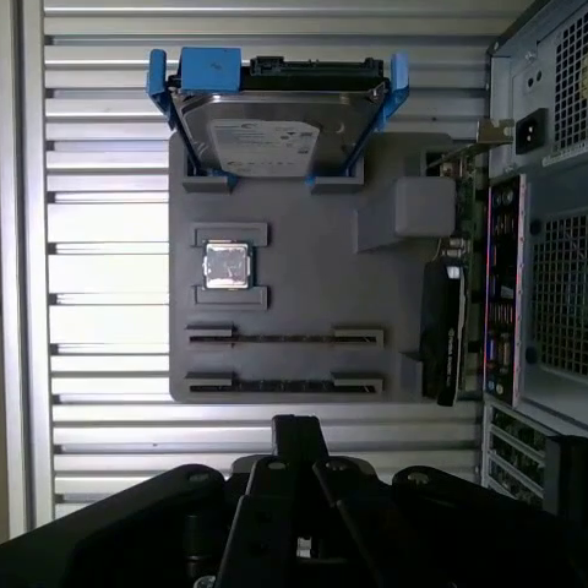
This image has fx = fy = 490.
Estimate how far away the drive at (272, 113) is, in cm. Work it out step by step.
Real span ~ 11.2 cm
Opposite edges: (162, 110), (389, 118)
Span in the image = sqrt((389 - 162)**2 + (118 - 110)**2) = 227 px
Depth = focal length * real span / span in the image = 490 * 11.2 / 227 = 24.2 cm
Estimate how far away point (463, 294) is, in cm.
29.6
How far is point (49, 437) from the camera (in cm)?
37.8
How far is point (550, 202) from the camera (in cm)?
28.9
